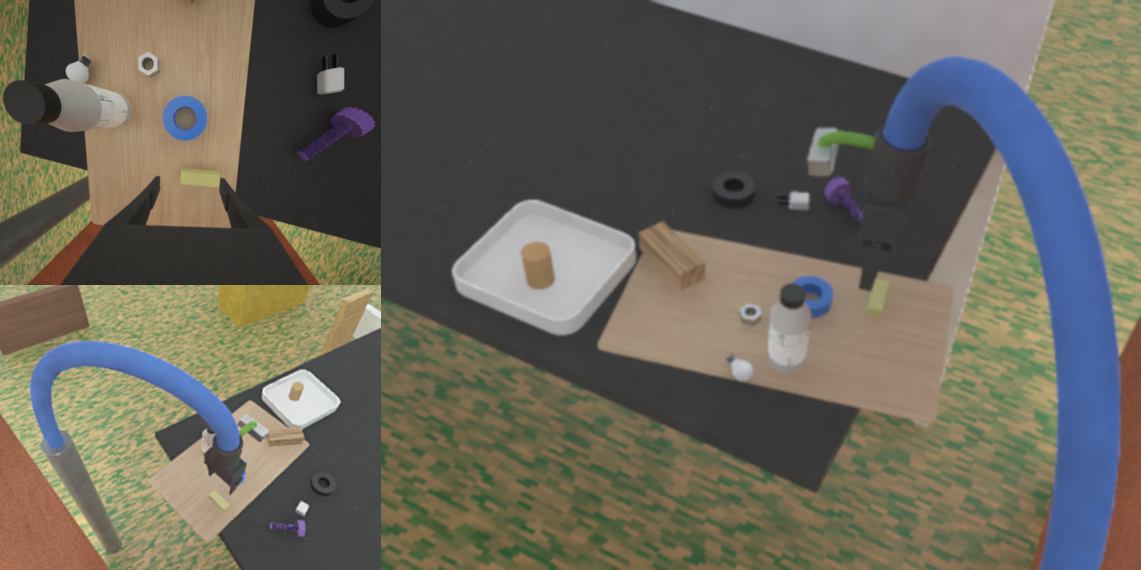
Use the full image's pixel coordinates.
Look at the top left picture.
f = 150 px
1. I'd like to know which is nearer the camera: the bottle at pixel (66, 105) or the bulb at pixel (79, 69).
bottle
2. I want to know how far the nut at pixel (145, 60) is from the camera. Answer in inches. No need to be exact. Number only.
8
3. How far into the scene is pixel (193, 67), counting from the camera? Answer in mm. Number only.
210
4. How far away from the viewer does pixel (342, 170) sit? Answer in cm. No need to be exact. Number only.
23
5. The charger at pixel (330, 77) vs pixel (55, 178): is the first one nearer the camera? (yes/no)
yes
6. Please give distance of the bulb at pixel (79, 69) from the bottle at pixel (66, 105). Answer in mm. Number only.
109
